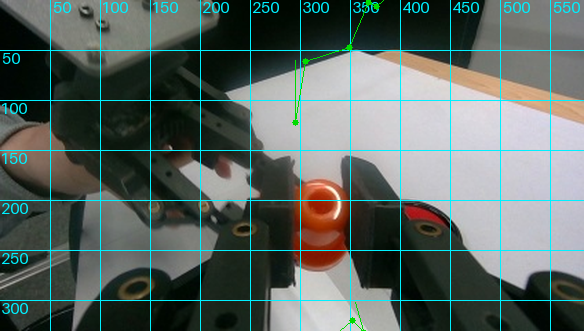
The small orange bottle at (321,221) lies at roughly 89mm from the camera.
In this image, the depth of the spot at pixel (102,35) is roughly 97mm.
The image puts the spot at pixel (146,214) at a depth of 131mm.
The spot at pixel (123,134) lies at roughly 138mm from the camera.
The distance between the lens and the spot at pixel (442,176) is 281mm.
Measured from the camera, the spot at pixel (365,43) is 880mm away.
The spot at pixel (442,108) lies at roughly 377mm from the camera.
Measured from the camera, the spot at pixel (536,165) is 273mm away.
